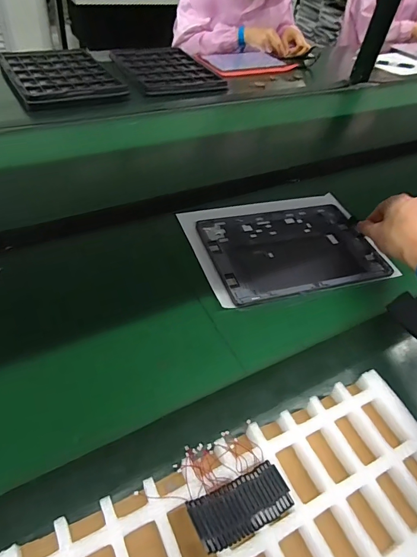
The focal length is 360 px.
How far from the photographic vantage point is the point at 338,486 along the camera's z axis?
0.310 m

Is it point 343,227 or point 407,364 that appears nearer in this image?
point 407,364

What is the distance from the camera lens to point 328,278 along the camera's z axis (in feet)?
1.706

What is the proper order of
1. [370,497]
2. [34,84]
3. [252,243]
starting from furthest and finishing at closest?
[34,84] > [252,243] > [370,497]

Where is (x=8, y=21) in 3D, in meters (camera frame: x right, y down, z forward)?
(-1.029, -1.315, 1.867)

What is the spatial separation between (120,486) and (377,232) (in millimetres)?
431

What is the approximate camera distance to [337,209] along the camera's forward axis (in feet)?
2.067

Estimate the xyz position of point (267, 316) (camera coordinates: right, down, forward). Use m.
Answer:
(0.074, 0.049, 0.461)

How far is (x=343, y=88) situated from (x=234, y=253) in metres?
0.812

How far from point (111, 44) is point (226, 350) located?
249.3cm

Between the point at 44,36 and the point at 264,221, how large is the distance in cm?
215.1

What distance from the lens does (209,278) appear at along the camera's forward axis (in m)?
0.487

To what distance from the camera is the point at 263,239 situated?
1.846ft

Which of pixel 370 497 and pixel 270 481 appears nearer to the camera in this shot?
pixel 270 481

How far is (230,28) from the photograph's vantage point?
1152mm

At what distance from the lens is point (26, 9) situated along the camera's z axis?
1.892 metres

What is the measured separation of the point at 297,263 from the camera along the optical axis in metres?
0.535

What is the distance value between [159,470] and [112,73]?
883 millimetres

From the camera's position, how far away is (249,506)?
0.272 meters

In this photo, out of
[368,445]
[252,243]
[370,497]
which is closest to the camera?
[370,497]

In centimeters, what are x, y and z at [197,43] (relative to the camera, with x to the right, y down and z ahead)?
(-3.5, -73.0, 115.9)

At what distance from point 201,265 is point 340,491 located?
30.2cm
